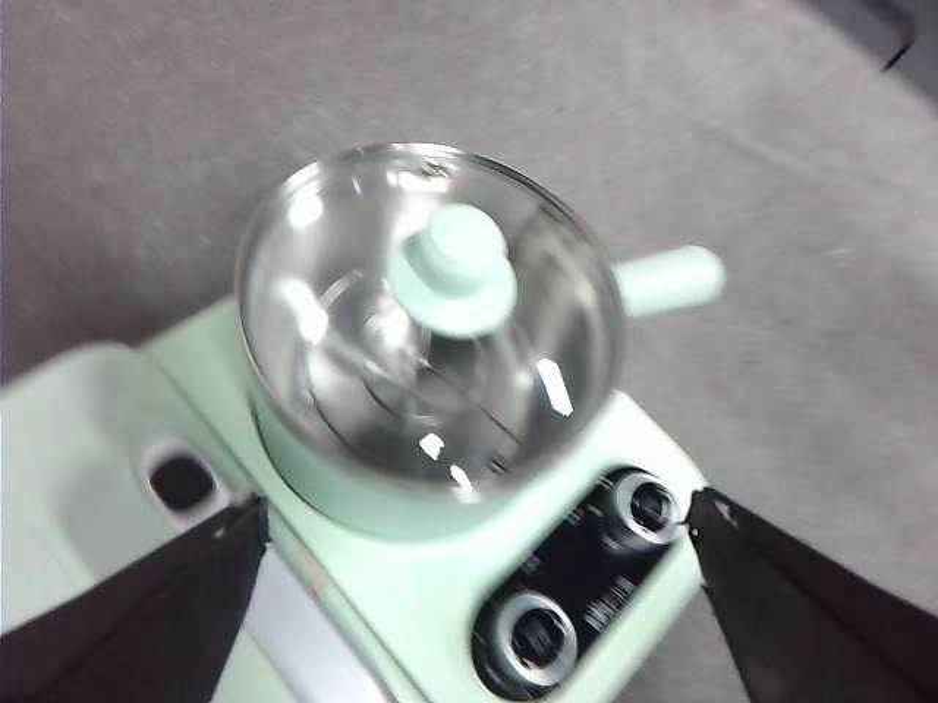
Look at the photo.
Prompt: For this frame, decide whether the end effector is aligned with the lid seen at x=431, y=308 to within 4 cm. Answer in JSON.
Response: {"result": true}

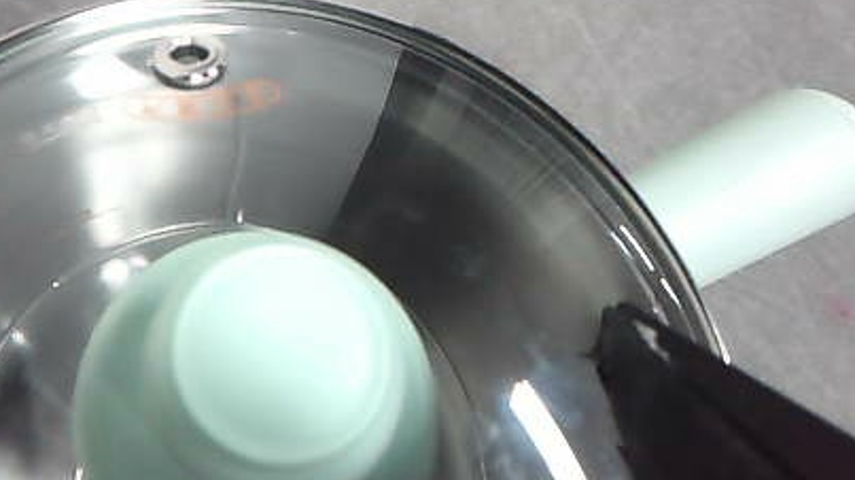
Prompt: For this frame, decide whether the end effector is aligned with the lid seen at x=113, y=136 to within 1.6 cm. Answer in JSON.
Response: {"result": false}

